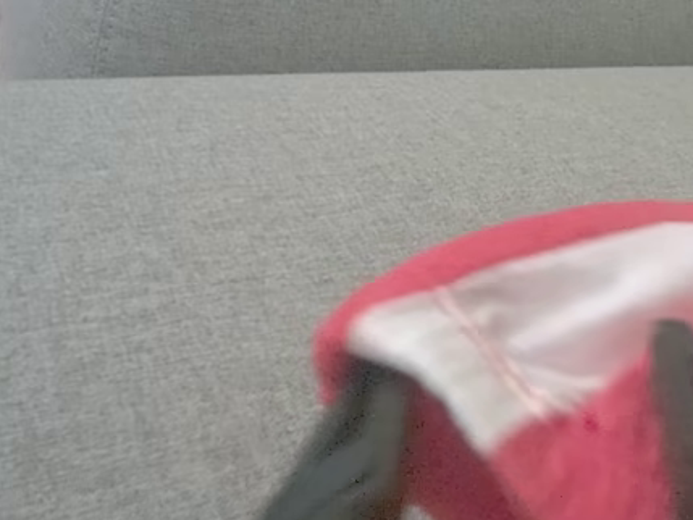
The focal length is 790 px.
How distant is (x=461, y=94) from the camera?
11.52 inches

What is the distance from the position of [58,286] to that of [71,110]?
8.4 cm

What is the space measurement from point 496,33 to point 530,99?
0.677 ft

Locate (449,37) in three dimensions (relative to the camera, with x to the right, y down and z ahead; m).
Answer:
(0.063, -0.134, 0.478)

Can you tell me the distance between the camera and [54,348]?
0.179 m

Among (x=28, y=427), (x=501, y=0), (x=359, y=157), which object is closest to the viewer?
(x=28, y=427)

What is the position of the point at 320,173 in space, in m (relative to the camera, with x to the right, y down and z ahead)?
(-0.006, -0.025, 0.239)

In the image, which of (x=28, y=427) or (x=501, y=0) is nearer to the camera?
(x=28, y=427)

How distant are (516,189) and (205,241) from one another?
0.092 metres

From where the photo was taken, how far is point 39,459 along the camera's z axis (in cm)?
15.9

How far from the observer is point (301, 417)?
6.65 inches

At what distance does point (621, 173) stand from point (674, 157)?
29 mm

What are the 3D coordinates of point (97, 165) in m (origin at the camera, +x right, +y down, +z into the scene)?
(-0.065, -0.025, 0.233)

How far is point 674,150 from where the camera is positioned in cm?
27.1

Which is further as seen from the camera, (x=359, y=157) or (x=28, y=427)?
(x=359, y=157)

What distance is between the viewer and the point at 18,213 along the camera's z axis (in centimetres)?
21.3

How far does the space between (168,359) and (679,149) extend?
0.638 ft

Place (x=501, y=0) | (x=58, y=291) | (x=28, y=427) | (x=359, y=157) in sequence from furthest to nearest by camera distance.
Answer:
(x=501, y=0)
(x=359, y=157)
(x=58, y=291)
(x=28, y=427)

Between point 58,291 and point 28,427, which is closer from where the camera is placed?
point 28,427

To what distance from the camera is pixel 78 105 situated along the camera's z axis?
26.0cm

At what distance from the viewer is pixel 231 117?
263 mm

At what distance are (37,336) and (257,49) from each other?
0.298 meters

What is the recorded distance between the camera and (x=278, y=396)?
172 mm
